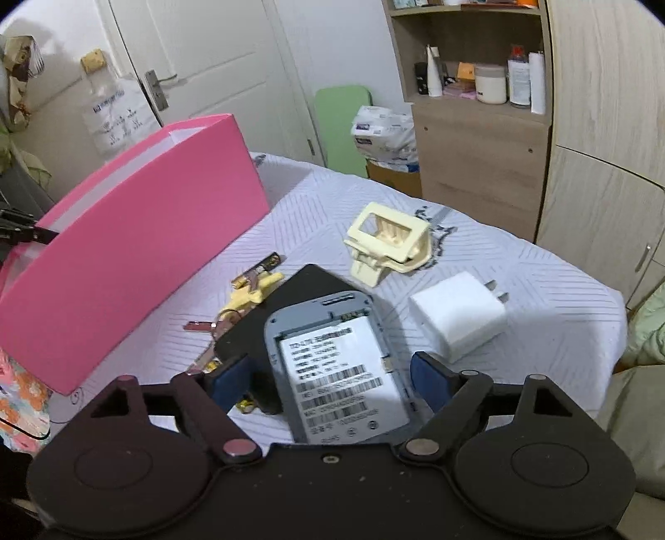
[request] How far does the camera sit from pixel column 318, row 463?
[reply] 0.053 meters
[request] distance camera pixel column 370, row 344
[reply] 0.151 meters
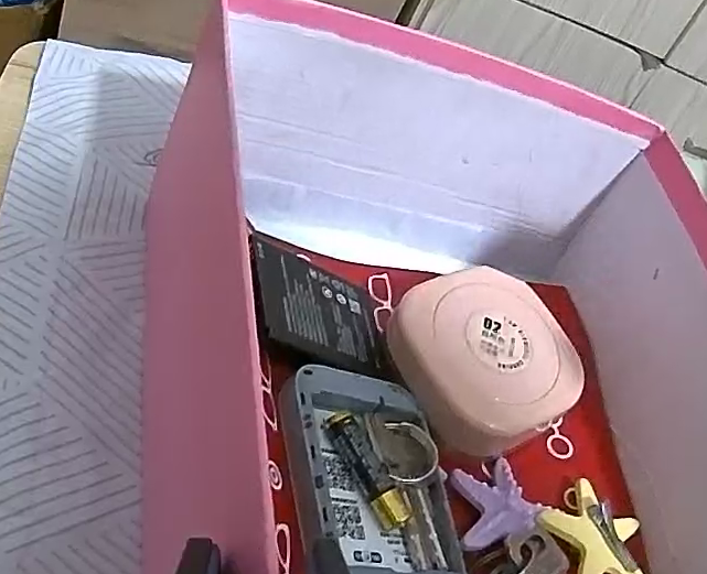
[request] How far does the camera sit from pixel column 311, row 193?
[reply] 0.353 meters
[request] distance camera pixel column 426, row 428
[reply] 0.304 meters
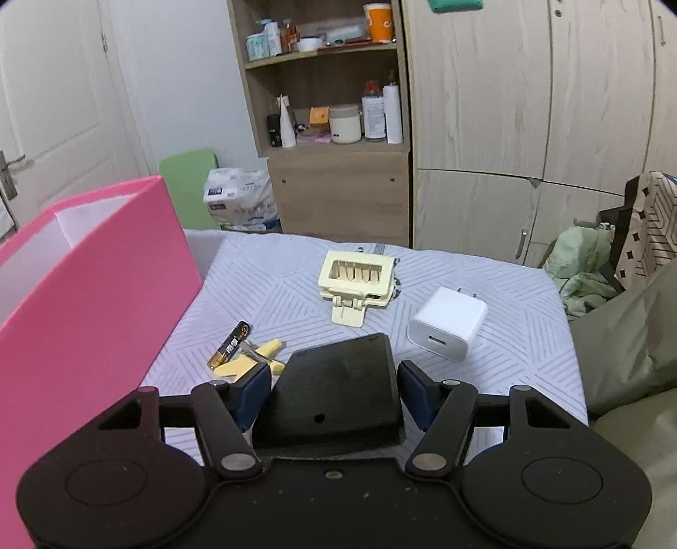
[request] How far does the camera sit from pixel column 123, row 473?
[reply] 0.043 meters
[request] distance camera pixel column 494, row 116
[reply] 0.718 meters
